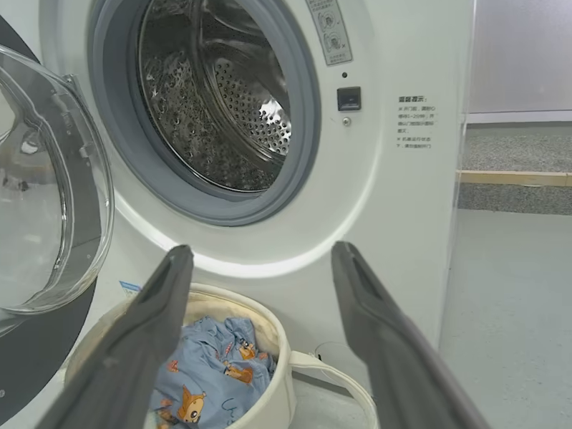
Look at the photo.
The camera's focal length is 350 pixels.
Relative to the camera, point (348, 70) sits at a depth of 13 inches.
Of point (112, 6) and point (533, 161), nearest the camera position is point (112, 6).
In camera coordinates, point (225, 187) has a depth of 22 inches.
